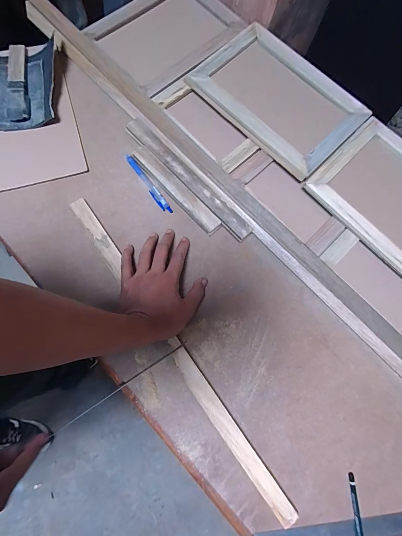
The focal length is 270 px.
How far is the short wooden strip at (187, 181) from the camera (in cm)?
47.0
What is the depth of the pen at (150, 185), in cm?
47.5
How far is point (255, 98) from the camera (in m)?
0.49
